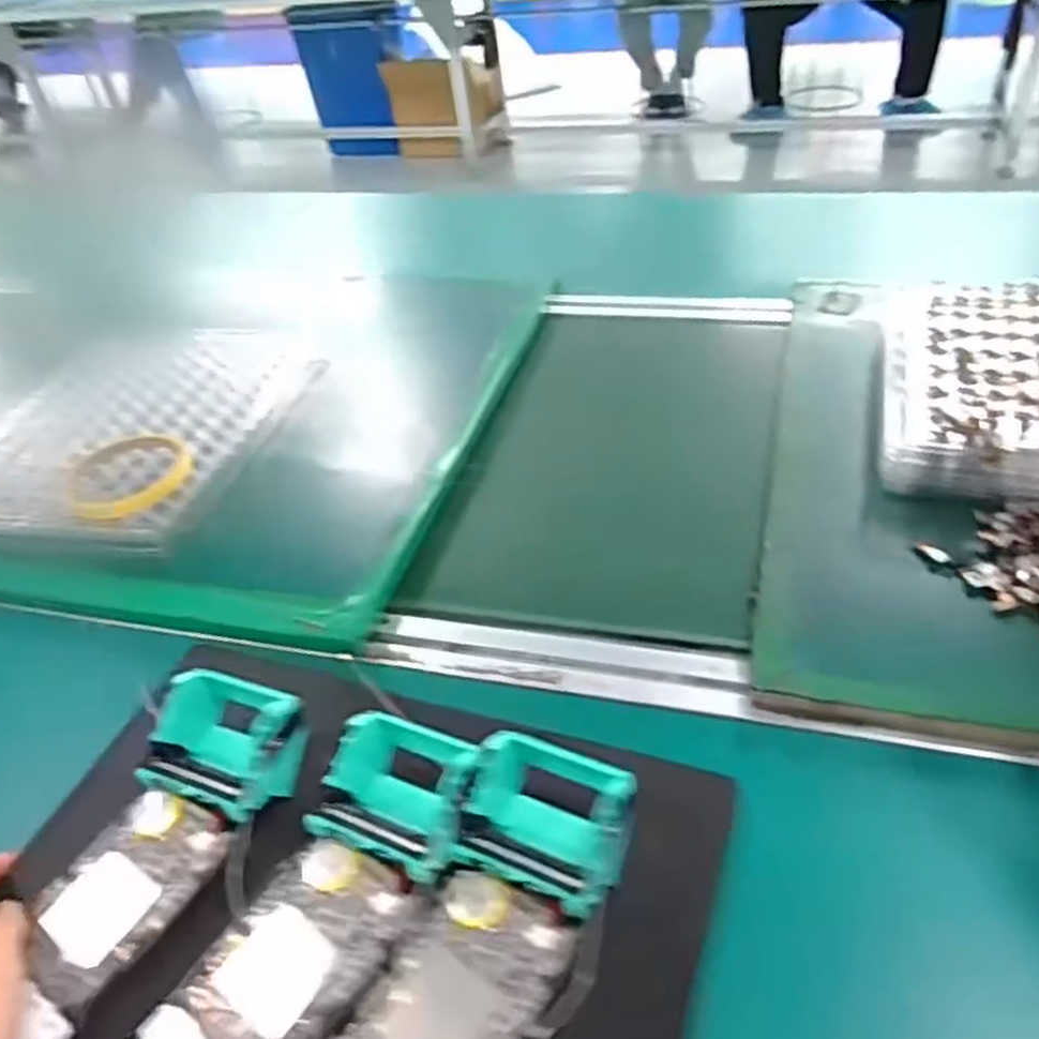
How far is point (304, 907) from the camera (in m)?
0.35
